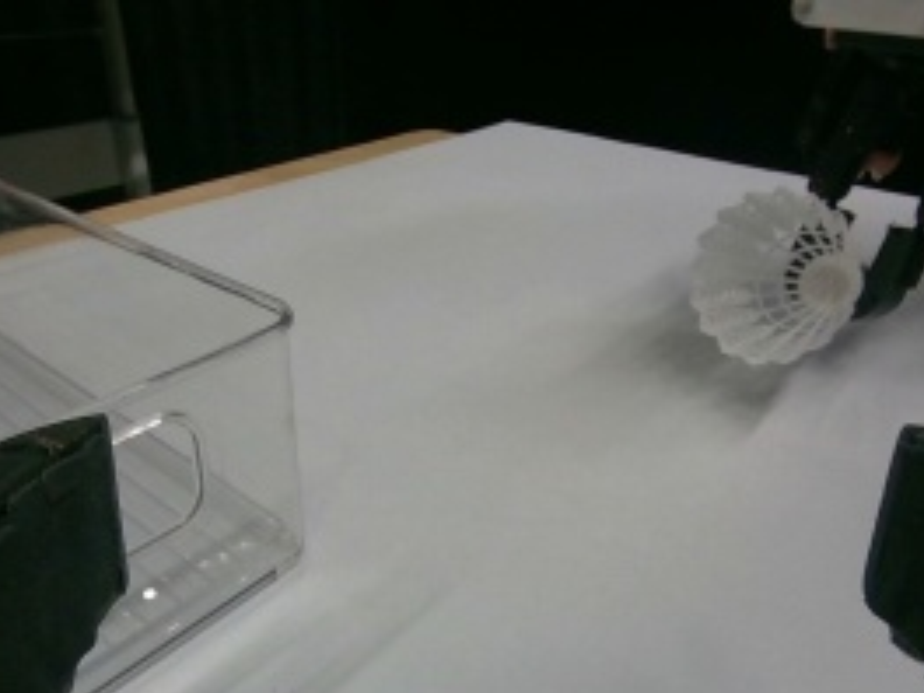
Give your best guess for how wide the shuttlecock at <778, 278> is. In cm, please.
About 6.7 centimeters.
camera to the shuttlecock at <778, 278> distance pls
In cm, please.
About 31.1 centimeters.
